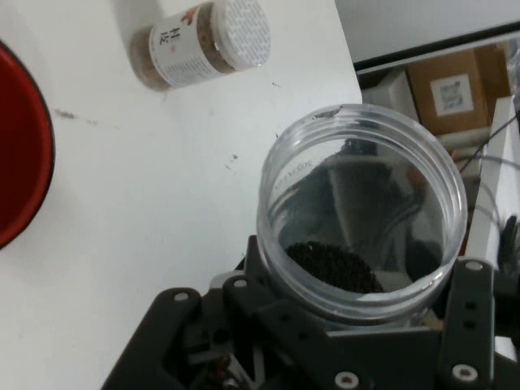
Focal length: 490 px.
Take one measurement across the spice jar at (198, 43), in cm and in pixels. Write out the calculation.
Physical span ≈ 13.1 cm
Edges: (132, 62), (267, 24)
Span in pixels = √((267 - 132)² + (62 - 24)²) = 140 px
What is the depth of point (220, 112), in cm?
56.7
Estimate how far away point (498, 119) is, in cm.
109.1
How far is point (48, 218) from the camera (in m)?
0.39
